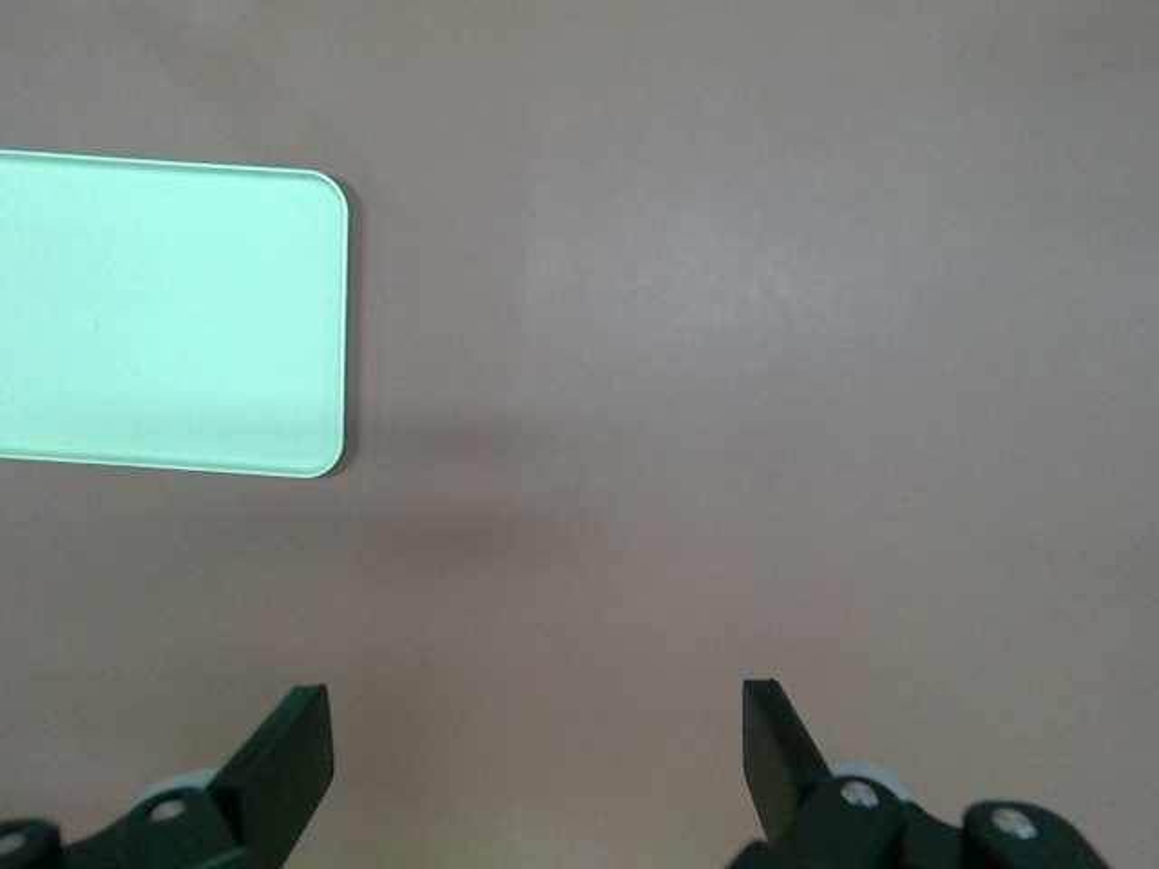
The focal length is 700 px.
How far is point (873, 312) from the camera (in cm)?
60.5
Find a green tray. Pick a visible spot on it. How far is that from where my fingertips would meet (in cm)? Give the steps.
Where the fingertips would meet: at (537, 692), depth ≈ 16.4 cm
Green tray: at (174, 290), depth ≈ 61.0 cm
Ahead = object depth - fingertip depth = 61.0 - 16.4 = 44.6 cm
Right of the fingertips ≈ -34.8 cm
Down from the fingertips ≈ -18.9 cm
Distance = sqrt(ahead^2 + right^2 + down^2) = sqrt(44.6^2 + (-34.8)^2 + (-18.9)^2) = 59.6 cm
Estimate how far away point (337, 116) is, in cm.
59.0
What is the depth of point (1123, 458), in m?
0.618
